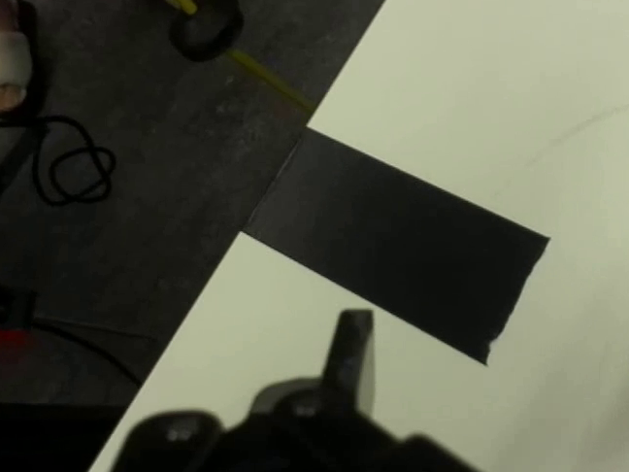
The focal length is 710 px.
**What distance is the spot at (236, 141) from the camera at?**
1.23 metres

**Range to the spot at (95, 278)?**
1.27 metres

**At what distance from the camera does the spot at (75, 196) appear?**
1.32 metres

